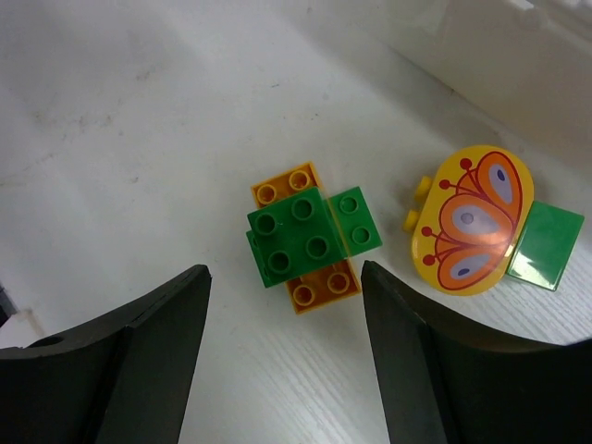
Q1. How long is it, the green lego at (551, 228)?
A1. ~31mm

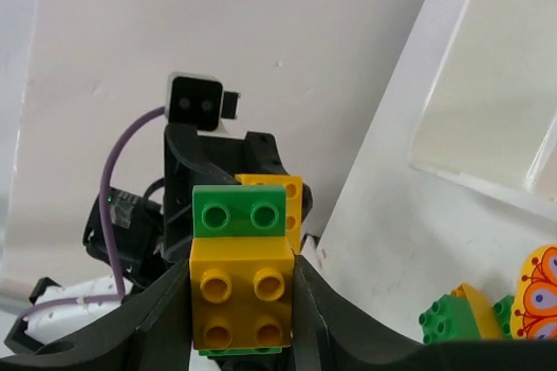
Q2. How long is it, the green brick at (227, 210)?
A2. ~30mm

